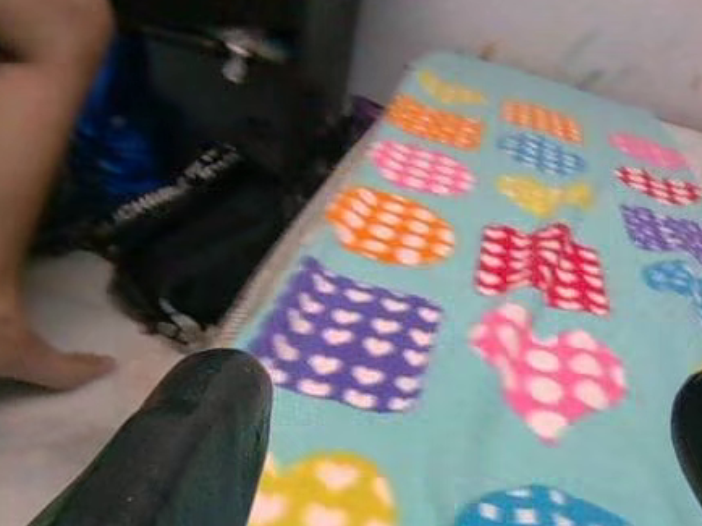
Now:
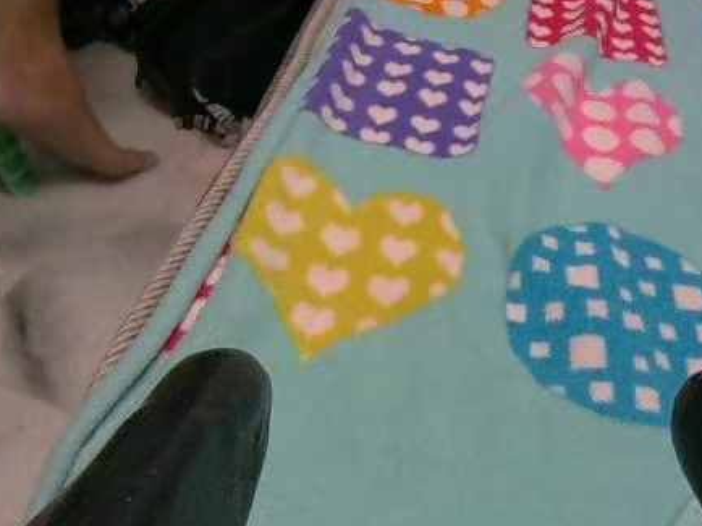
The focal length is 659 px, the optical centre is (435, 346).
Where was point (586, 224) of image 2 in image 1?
[528, 487]
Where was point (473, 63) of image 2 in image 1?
[421, 311]
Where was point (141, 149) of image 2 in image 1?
[100, 355]
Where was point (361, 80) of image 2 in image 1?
[307, 328]
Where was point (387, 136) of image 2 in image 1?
[327, 388]
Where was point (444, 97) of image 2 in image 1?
[389, 347]
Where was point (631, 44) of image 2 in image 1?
[575, 293]
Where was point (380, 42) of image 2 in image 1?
[331, 289]
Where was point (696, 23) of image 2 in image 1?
[635, 274]
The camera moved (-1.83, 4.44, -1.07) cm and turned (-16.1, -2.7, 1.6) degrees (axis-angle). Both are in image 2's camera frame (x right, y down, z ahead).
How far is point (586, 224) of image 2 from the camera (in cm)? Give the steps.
Same point in image 1: (528, 487)
Lens distortion: small
With the camera's turn undone = (528, 487) rotated by (16.1, 2.7, -1.6) degrees = (559, 297)
Shift in y = 297 − 224 = 73 px
Pixels from centre = 297 − 346 = -49 px
Depth = (focal length × move down − pixels from centre × move ahead) / shift = (659 × 4.44 − (-49) × (-1.07)) / 73 = (2925.96 − 52.43) / 73 = 2873.53 / 73 = 39.4 cm
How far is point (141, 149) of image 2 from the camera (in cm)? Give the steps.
Same point in image 1: (100, 355)
Lens distortion: small
With the camera's turn undone = (100, 355) rotated by (16.1, 2.7, -1.6) degrees = (125, 177)
Shift in y = 177 − 149 = 28 px
Pixels from centre = 177 − 346 = -169 px
Depth = (focal length × move down − pixels from centre × move ahead) / shift = (659 × 4.44 − (-169) × (-1.07)) / 28 = (2925.96 − 180.83) / 28 = 2745.13 / 28 = 98.0 cm
